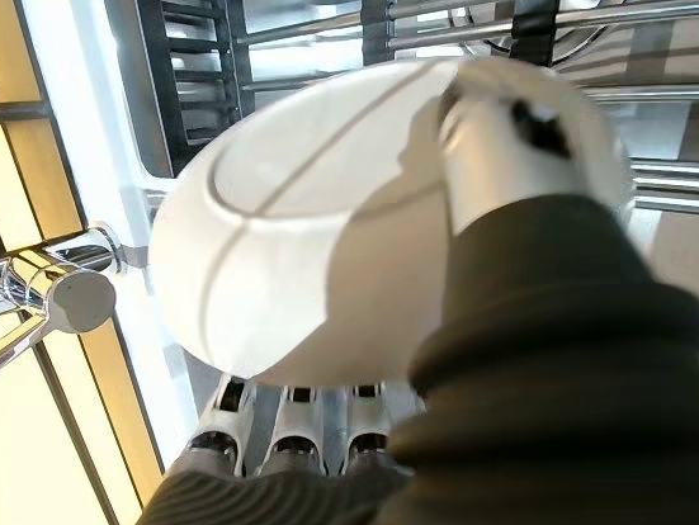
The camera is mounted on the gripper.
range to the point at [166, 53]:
9.1 in
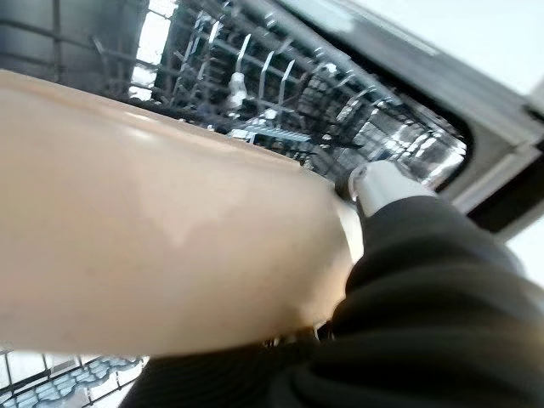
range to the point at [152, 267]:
2.7 in
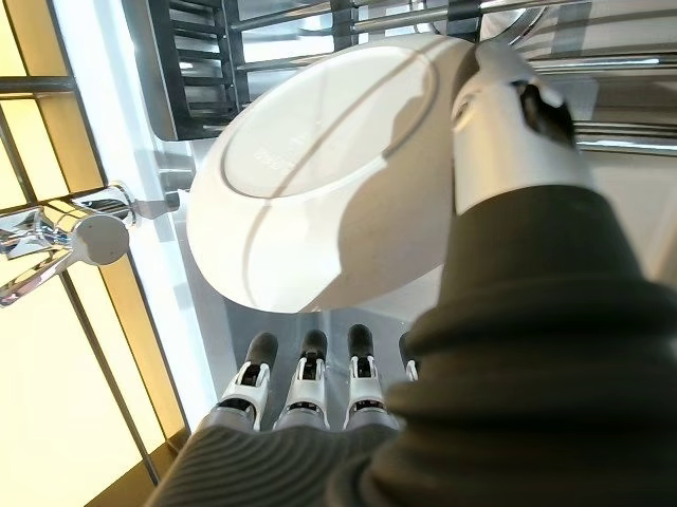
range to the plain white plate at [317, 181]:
5.0 in
